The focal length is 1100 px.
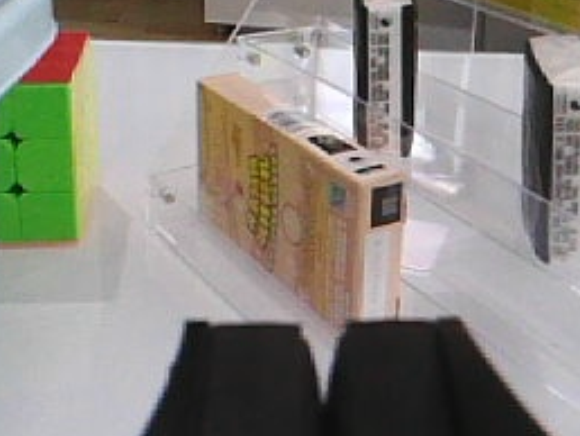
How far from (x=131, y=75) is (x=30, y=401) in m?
0.411

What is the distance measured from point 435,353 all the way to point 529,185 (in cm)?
32.9

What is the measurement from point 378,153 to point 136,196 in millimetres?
186

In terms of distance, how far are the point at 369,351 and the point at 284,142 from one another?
40.0 centimetres

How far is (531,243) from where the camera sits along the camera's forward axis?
43.6 centimetres

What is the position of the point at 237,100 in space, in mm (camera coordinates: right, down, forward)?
(-26, -59, 547)

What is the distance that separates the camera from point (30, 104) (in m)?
0.551

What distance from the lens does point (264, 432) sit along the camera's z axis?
3.83 inches

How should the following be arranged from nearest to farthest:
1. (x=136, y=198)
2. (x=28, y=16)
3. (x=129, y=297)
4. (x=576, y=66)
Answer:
(x=28, y=16) → (x=576, y=66) → (x=129, y=297) → (x=136, y=198)

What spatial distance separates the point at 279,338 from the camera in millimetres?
111

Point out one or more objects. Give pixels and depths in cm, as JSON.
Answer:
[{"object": "colour cube", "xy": [39, 165], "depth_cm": 56.8}, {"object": "tan carton", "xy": [300, 192], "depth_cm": 50.4}]

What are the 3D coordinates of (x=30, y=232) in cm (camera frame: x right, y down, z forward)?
(-13.6, 0.7, 58.7)

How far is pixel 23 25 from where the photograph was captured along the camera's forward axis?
13.01 inches

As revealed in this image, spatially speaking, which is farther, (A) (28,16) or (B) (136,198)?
(B) (136,198)

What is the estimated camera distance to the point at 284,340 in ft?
0.363

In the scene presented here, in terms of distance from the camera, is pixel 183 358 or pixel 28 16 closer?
pixel 183 358

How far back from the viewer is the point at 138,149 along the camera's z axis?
709mm

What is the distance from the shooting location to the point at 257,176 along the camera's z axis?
1.758ft
